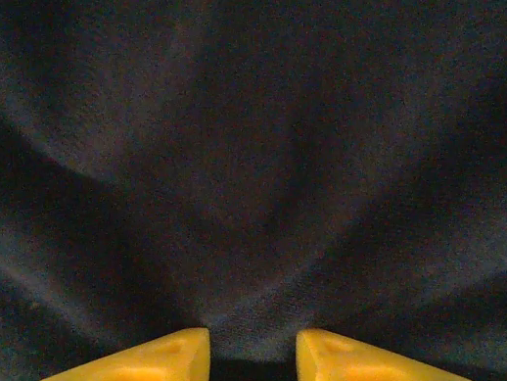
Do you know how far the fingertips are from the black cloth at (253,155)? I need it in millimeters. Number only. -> 47
